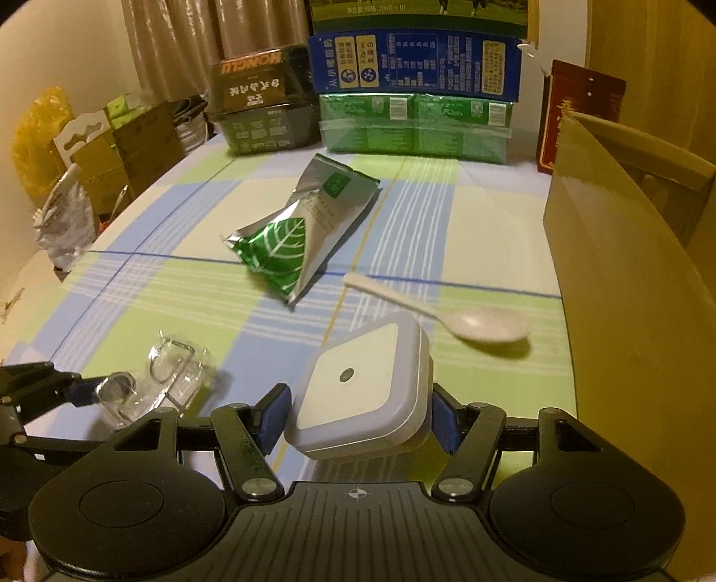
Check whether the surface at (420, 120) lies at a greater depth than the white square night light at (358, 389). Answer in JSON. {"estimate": true}
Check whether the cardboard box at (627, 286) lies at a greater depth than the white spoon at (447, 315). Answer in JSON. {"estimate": false}
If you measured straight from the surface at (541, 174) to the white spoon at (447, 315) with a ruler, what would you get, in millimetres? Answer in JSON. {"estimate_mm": 298}
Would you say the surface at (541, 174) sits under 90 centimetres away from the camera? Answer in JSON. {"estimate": true}
